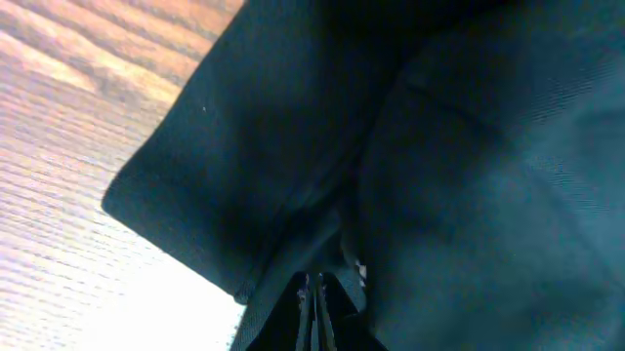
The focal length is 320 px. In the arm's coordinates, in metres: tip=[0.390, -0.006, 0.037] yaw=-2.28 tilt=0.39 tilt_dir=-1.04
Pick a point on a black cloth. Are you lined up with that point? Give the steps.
Black cloth: pixel (339, 121)
Spot straight below the gripper: (299, 244)
Offset right in the picture ≈ 0.018 m
Offset up in the picture ≈ 0.053 m
Picture right, in the arm's axes = (cos(yaw), sin(yaw)) = (cos(-2.28), sin(-2.28)) = (-0.651, -0.759)
Picture up, in the arm's axes = (-sin(yaw), cos(yaw)) = (0.759, -0.651)
Move = offset right * picture right + offset up * picture up = 0.018 * (-0.651, -0.759) + 0.053 * (0.759, -0.651) = (0.029, -0.048) m
Goal = tip + move = (0.390, -0.006) + (0.029, -0.048) = (0.419, -0.054) m
Distance to move = sqrt(0.029^2 + (-0.048)^2) = 0.056 m
Lined up (within 0.02 m)? 0.056 >= 0.02, so no
